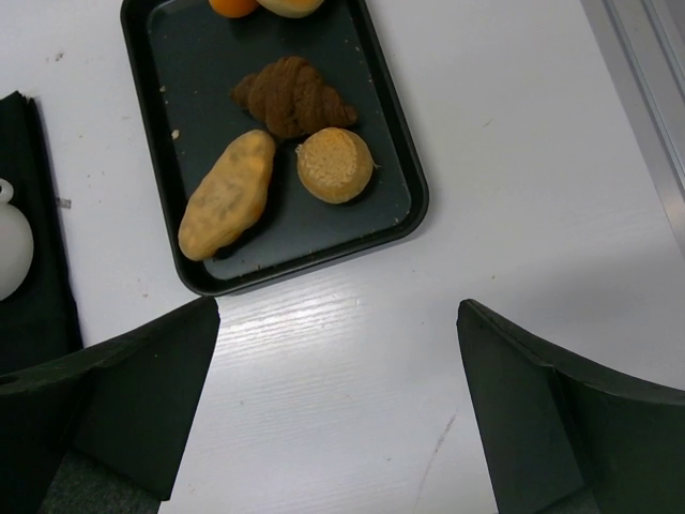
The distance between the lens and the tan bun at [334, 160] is 353 mm.
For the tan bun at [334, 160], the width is 63 mm.
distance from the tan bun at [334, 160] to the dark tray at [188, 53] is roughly 219 mm
